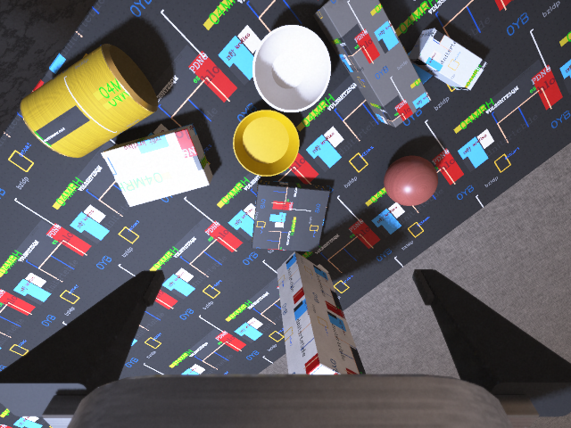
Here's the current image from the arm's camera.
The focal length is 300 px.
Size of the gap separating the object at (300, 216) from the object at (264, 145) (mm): 14
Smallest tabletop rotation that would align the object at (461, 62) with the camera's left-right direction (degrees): 25
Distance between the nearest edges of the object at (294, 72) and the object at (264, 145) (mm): 10
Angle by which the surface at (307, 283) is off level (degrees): 90
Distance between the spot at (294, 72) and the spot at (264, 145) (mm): 95
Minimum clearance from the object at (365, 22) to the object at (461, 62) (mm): 17
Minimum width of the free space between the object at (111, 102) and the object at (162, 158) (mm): 6
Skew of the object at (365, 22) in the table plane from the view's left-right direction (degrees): 51
